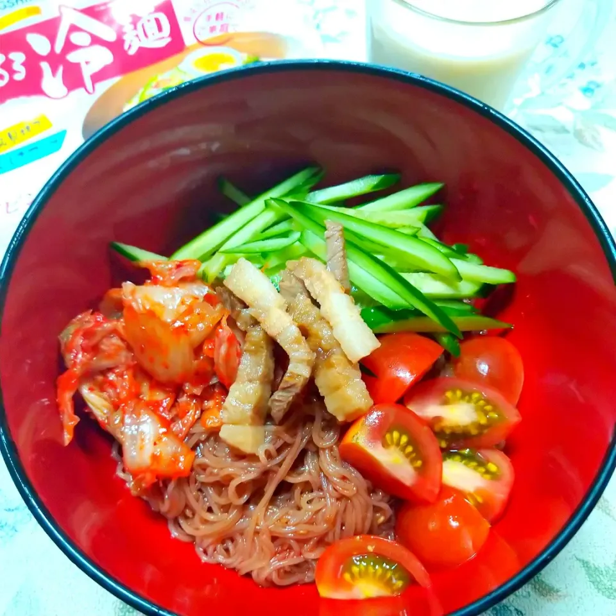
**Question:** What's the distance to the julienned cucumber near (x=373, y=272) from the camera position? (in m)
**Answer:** 0.282 m

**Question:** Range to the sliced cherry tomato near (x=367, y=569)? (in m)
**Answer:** 0.259 m

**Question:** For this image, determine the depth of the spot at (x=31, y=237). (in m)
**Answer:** 0.265 m

